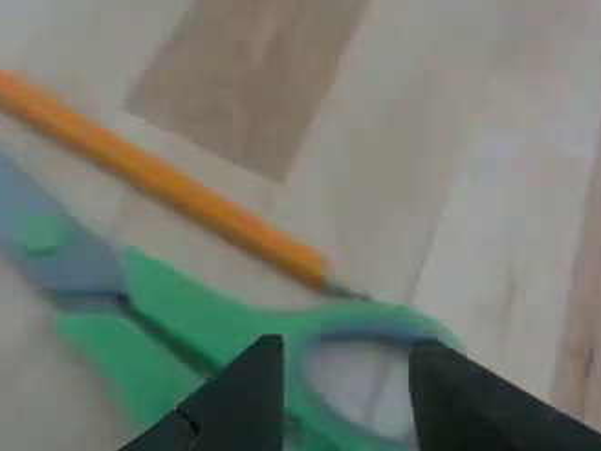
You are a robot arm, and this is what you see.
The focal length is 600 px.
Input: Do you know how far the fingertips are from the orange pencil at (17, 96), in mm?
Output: 105 mm.
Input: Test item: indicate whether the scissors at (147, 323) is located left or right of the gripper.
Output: The answer is left.
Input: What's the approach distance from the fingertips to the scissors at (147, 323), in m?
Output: Something like 0.023 m.
